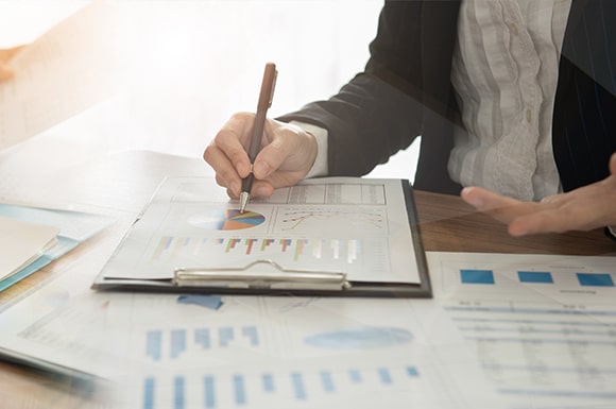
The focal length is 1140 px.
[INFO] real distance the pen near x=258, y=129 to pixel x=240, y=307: 0.245 metres
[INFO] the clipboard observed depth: 0.802 metres
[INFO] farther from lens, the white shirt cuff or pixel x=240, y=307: The white shirt cuff
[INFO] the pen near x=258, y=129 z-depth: 0.934 metres
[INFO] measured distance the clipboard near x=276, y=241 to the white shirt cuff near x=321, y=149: 0.214 metres
